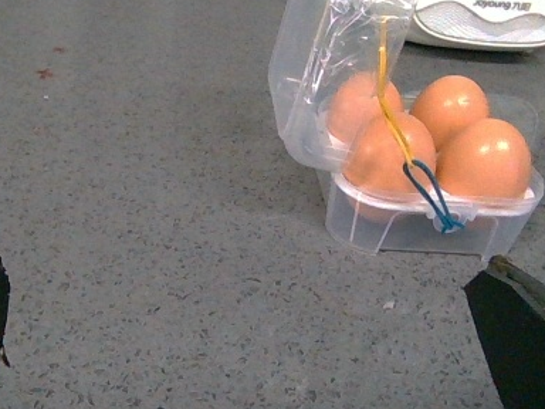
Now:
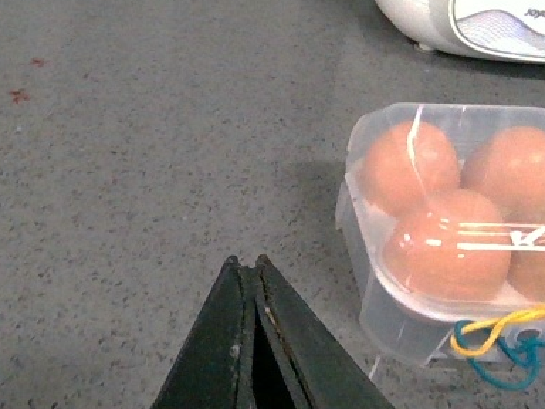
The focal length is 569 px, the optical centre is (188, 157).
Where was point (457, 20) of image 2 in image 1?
[417, 11]
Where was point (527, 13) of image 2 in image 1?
[475, 3]
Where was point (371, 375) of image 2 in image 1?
[332, 259]
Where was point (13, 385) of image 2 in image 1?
[54, 261]
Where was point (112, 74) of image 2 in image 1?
[123, 58]
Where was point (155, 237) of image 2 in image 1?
[161, 171]
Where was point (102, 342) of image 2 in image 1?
[121, 236]
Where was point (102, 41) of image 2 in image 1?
[113, 34]
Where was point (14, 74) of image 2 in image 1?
[39, 58]
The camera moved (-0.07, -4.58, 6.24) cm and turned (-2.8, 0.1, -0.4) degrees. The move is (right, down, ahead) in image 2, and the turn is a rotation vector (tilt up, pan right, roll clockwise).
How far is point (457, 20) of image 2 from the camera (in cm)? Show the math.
Match in image 1: (417, 11)
Lens distortion: small
With the camera's turn undone = (417, 11) rotated by (2.8, -0.1, 0.4) degrees = (420, -17)
Shift in x = 420 − 457 = -37 px
Pixels from centre = 420 − 188 = 232 px
Depth = (focal length × move right − pixels from centre × move ahead) / shift = (569 × (-0.07) − 232 × 6.24) / (-37) = (-39.83 − 1447.68) / (-37) = -1487.51 / (-37) = 40.2 cm
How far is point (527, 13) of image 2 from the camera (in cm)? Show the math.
Match in image 1: (475, 3)
Lens distortion: small
With the camera's turn undone = (475, 3) rotated by (2.8, -0.1, 0.4) degrees = (479, -25)
Shift in x = 479 − 527 = -48 px
Pixels from centre = 479 − 188 = 291 px
Depth = (focal length × move right − pixels from centre × move ahead) / shift = (569 × (-0.07) − 291 × 6.24) / (-48) = (-39.83 − 1815.84) / (-48) = -1855.67 / (-48) = 38.7 cm
